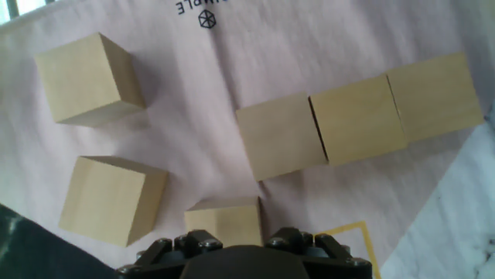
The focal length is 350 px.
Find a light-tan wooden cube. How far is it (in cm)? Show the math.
Position in the image: (227, 217)
Edge pixels: (186, 224), (260, 221)
Size in pixels = √((260 - 186)² + (224 - 221)²) = 74 px
True size ≈ 5.9 cm
Depth = focal length · true size / size in pixels = 350 · 5.9 / 74 = 27.9 cm
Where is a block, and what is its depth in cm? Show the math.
Position in the image: (117, 186)
Edge pixels: (69, 188), (156, 212)
Size in pixels = √((156 - 69)² + (212 - 188)²) = 90 px
True size ≈ 7.8 cm
Depth = focal length · true size / size in pixels = 350 · 7.8 / 90 = 30.3 cm
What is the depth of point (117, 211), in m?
0.281
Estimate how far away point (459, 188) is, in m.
0.321
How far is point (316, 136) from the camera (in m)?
0.274
